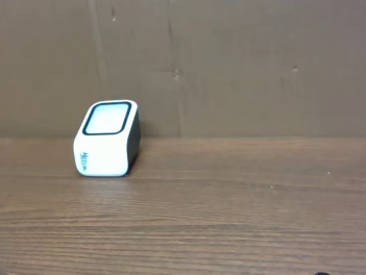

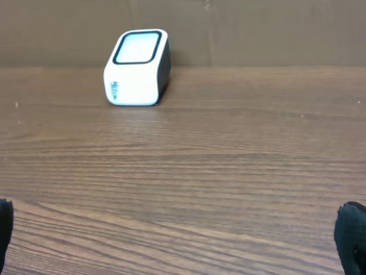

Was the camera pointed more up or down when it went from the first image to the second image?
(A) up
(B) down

(B) down

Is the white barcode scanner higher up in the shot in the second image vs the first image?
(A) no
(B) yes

(B) yes

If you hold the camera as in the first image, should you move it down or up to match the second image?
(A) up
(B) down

(B) down

